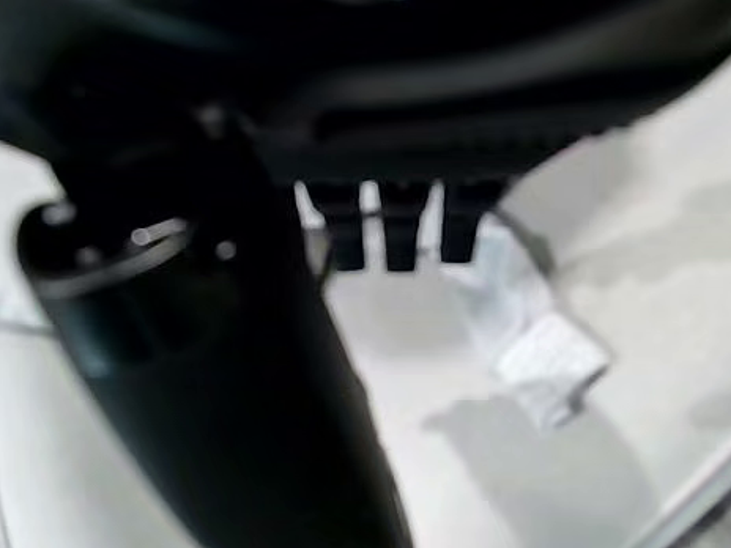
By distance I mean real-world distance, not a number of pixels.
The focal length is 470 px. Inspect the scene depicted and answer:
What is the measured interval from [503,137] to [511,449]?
0.269m

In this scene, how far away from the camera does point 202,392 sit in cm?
6.3

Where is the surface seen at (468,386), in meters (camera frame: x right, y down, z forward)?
(0.072, 0.078, 0.323)

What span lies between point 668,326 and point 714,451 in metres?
0.089

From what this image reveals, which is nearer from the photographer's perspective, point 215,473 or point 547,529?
point 215,473

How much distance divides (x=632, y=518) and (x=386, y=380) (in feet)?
0.615

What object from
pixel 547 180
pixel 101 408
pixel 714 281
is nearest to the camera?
pixel 101 408

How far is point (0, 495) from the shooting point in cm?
40.6

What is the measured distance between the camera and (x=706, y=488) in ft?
0.967

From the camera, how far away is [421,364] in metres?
0.357

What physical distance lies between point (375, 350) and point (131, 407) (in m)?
0.339

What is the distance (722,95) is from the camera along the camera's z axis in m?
0.292

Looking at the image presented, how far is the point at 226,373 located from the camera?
0.063m

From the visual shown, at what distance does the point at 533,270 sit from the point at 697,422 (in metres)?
0.131

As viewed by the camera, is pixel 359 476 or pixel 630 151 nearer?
pixel 359 476

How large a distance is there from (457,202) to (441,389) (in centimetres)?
24.8

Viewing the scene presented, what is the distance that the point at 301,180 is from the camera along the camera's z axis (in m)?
0.076

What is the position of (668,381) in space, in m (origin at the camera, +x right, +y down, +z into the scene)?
(0.177, 0.063, 0.268)

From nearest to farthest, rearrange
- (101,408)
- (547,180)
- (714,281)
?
(101,408) → (714,281) → (547,180)

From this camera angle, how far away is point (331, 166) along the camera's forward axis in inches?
2.79

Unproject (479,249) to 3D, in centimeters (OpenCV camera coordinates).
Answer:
(8.0, -1.7, 32.9)

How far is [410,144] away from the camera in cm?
6.5
